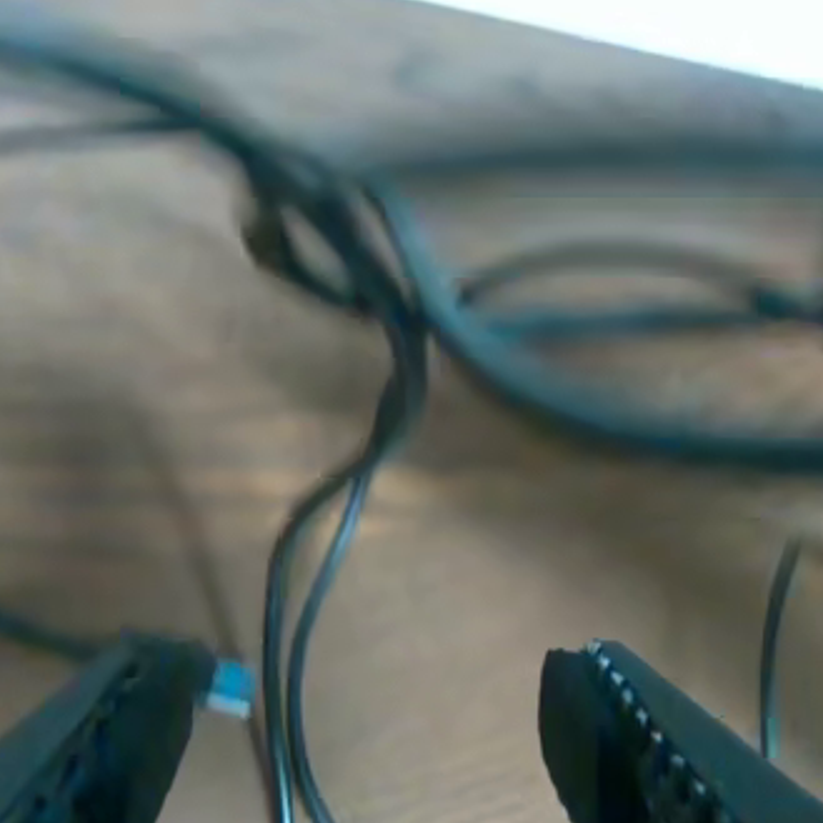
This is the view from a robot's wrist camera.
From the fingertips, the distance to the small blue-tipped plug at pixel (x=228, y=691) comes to 16.2 centimetres.
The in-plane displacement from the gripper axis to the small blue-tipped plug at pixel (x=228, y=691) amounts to 4.1 centimetres to the left and 11.1 centimetres down.
